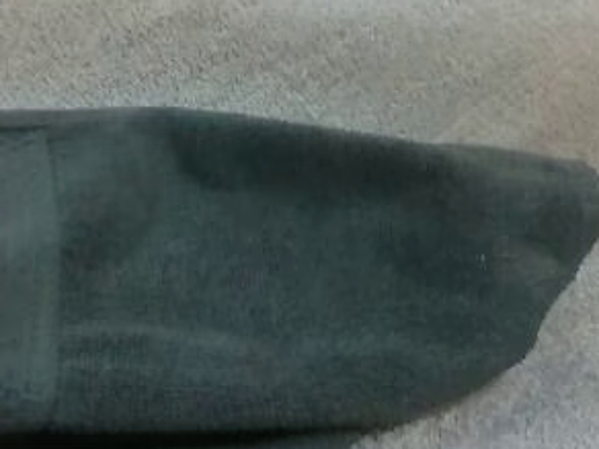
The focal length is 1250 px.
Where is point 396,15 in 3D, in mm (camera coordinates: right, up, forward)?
(43, 92, 555)

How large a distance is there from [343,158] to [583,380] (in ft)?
0.403

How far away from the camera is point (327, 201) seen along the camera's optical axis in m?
0.465

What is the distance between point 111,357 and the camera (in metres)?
0.402

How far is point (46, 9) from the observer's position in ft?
1.671

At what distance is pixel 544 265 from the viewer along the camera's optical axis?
462mm

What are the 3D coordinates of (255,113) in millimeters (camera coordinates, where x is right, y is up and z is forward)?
(-17, 44, 502)

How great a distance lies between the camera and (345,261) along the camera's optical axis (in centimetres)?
45.3

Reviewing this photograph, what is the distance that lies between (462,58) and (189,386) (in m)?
0.220

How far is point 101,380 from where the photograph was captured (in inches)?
15.53

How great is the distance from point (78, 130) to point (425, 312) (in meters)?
0.142

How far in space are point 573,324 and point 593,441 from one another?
0.050 meters

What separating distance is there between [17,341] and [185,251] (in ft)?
0.217

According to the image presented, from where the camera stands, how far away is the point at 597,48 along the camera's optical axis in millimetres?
574

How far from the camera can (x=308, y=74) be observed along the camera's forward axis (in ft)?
1.710

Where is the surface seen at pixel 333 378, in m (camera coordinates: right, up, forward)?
(0.011, -0.052, 0.421)

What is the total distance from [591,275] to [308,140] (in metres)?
0.125

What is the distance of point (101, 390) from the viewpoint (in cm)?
39.2
